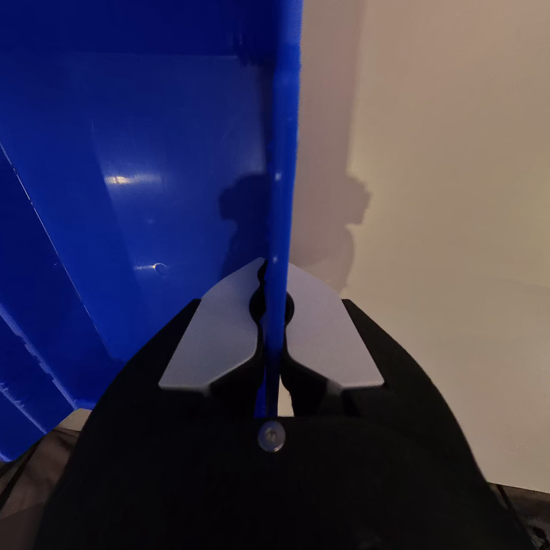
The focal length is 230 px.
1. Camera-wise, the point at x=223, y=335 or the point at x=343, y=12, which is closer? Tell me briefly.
The point at x=223, y=335.
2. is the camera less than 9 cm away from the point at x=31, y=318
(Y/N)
N.
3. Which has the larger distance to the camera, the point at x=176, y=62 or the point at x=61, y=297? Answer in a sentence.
The point at x=61, y=297 lies farther out.
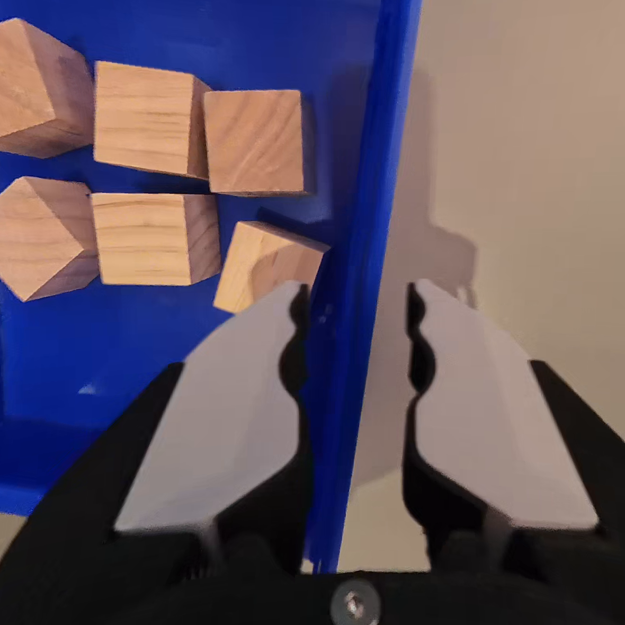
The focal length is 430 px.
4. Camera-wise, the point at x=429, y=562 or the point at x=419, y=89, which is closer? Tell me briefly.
The point at x=419, y=89.
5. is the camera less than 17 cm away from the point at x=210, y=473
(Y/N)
Y.
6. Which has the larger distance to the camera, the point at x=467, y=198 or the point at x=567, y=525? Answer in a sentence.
The point at x=467, y=198 lies farther out.
